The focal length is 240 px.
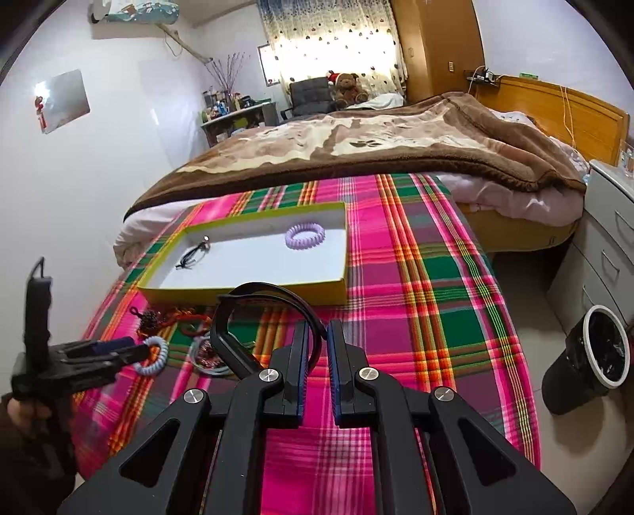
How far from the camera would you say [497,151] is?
60.5 cm

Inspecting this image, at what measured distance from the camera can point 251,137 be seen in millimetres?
1404

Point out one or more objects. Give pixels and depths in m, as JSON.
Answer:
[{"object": "black headband", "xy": [222, 332], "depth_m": 0.123}, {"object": "bed", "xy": [356, 146], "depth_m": 0.865}]

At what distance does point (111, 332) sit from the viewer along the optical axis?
10.14 inches

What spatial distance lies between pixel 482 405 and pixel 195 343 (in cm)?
27.3

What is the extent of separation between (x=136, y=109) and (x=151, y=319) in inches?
78.68

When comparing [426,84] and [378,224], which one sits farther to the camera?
[426,84]

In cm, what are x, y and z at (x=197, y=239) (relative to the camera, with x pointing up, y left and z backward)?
(4.6, 20.1, -38.3)

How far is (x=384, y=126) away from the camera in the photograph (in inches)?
43.24

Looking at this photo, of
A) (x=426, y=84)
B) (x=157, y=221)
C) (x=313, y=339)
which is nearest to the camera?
(x=313, y=339)

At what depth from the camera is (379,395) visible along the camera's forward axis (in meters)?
0.064

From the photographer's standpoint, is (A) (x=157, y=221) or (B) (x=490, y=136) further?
(B) (x=490, y=136)

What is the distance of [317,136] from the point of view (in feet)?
3.548

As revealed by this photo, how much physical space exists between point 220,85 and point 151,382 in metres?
3.048

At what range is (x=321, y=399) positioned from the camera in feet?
0.546

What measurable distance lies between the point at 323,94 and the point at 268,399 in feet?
8.694

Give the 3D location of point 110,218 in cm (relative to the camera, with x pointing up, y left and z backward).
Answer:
(31.6, 134.4, -116.2)

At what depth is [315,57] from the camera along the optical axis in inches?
74.07
